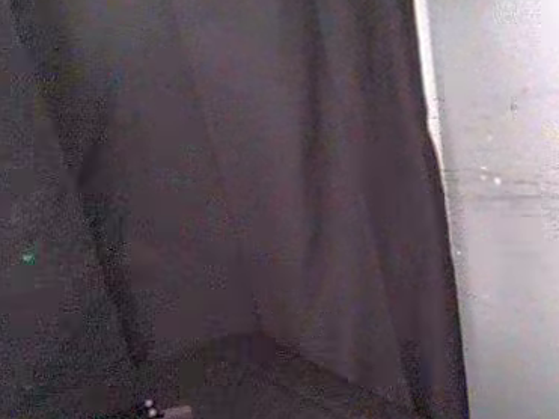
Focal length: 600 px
**Report the depth value at the point at 121,311. (in cm)**
84.8 cm.

**Report the depth value at the point at 439,189. (in cm)**
86.6 cm.

**Report the depth value at the point at 228,332. (in cm)**
91.4 cm.

**Report the depth value at the point at 321,344. (in cm)**
93.3 cm.

**Report the depth value at the point at 35,61. (in cm)**
76.5 cm.

